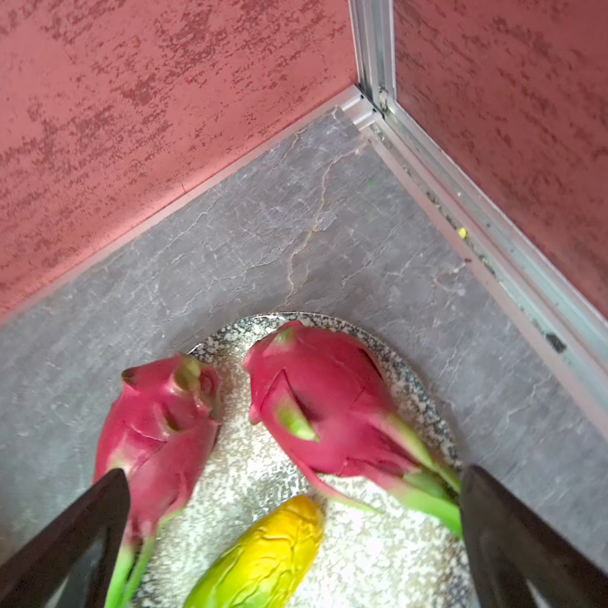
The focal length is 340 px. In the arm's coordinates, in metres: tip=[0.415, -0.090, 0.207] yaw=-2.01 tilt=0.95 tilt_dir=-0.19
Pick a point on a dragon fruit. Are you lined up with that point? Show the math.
Dragon fruit: at (320, 391)
Where the gripper would land, going straight down: (358, 482)
Gap right in the image ~ -0.018 m
Gap up in the image ~ 0.047 m
Image right, in the arm's axes = (cos(yaw), sin(yaw)) = (cos(-2.01), sin(-2.01)) = (-0.425, -0.905)
Image up, in the arm's axes = (-sin(yaw), cos(yaw)) = (0.905, -0.425)
Move = gap right * image right + gap up * image up = -0.018 * (-0.425, -0.905) + 0.047 * (0.905, -0.425) = (0.050, -0.004) m
Target = tip + move = (0.415, -0.090) + (0.050, -0.004) = (0.465, -0.094) m
Length of the move = sqrt(0.050**2 + (-0.004)**2) = 0.050 m
Lined up (within 0.02 m)? 0.050 >= 0.02, so no
